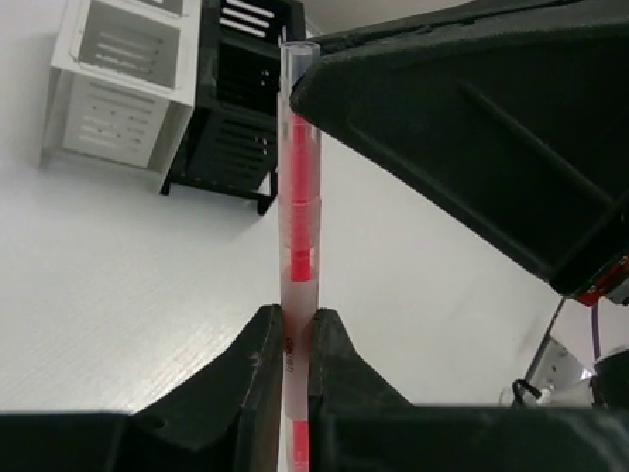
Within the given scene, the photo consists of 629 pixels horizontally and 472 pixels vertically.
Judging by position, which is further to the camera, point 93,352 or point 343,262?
point 343,262

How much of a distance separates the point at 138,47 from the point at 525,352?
531 millimetres

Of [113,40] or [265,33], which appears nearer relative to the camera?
[113,40]

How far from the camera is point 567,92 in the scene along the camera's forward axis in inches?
4.81

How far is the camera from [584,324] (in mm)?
717

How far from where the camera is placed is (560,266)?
0.458 feet

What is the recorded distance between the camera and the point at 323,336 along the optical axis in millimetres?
117

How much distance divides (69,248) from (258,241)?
0.178m

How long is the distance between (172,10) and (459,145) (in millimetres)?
463

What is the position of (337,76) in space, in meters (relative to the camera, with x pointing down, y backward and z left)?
(-0.031, -0.110, -0.005)

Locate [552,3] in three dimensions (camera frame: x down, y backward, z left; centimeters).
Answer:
(-5.2, -12.5, -5.3)

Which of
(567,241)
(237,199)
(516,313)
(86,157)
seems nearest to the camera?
(567,241)

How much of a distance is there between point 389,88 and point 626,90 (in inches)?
2.23

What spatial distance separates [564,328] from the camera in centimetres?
69.5

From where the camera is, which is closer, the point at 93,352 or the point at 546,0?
the point at 546,0

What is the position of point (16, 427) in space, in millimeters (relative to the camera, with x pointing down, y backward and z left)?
(12, -34, 19)

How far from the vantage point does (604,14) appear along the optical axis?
0.113 metres

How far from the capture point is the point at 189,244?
524mm

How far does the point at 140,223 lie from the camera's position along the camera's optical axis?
51.3 cm

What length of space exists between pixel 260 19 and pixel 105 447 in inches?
23.57

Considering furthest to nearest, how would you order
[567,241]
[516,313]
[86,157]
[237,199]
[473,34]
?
[516,313], [237,199], [86,157], [567,241], [473,34]

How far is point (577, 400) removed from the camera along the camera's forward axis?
548mm
